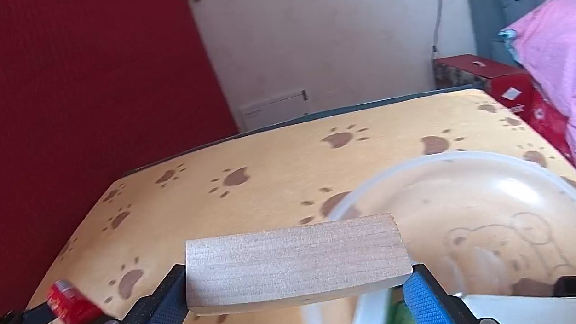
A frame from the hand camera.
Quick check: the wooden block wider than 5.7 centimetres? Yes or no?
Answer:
No.
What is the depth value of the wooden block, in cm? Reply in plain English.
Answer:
I'd say 10.8 centimetres.
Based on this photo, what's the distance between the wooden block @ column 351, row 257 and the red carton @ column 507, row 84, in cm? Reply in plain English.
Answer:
Best guess: 128.7 centimetres.
